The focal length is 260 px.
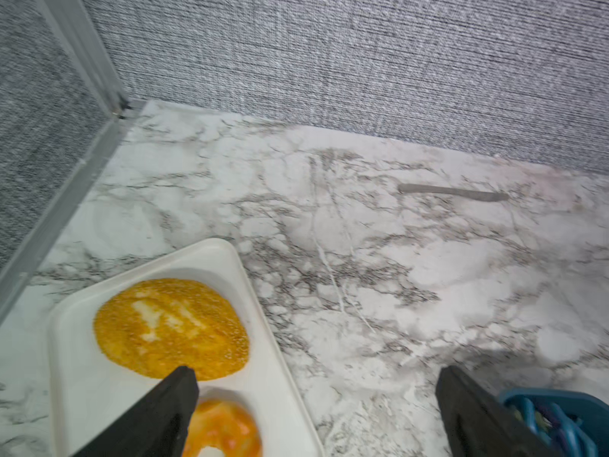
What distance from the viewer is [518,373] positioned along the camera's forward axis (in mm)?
321

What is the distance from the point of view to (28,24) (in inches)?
14.98

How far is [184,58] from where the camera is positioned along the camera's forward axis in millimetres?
467

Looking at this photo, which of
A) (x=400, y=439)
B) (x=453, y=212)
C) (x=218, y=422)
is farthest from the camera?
(x=453, y=212)

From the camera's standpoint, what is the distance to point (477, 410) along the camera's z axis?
6.7cm

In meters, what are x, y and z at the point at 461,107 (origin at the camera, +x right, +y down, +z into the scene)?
(0.295, -0.213, 0.475)

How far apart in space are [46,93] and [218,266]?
0.379 metres

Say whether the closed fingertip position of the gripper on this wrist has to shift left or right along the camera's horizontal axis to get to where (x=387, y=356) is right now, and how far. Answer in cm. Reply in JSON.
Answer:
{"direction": "right", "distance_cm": 10.2}

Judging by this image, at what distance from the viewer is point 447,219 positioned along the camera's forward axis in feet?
1.418

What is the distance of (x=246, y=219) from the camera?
0.391m

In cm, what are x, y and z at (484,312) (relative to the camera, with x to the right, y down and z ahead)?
(25.8, 11.3, 35.7)

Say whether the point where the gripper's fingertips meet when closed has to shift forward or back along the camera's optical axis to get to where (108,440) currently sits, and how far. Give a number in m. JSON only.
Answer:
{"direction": "back", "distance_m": 0.034}

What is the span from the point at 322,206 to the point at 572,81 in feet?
1.526

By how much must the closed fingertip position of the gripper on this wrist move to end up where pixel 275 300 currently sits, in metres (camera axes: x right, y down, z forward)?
(-0.041, 0.038, 0.244)

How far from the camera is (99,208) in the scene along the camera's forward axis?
37.8 centimetres

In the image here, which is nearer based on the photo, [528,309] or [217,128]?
[528,309]

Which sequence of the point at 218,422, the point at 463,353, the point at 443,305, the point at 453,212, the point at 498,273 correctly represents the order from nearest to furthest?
the point at 218,422 < the point at 463,353 < the point at 443,305 < the point at 498,273 < the point at 453,212

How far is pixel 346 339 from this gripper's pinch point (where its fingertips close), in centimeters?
24.7

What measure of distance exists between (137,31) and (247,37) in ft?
0.634

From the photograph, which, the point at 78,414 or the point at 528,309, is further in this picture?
the point at 528,309

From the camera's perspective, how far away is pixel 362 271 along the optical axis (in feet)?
1.213

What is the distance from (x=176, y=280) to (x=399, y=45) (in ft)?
1.519

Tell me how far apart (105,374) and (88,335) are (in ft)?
0.158

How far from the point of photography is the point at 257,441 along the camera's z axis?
24.8cm

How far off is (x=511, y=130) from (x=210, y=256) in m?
0.596

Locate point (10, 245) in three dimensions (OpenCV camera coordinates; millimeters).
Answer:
(-399, 22, 359)
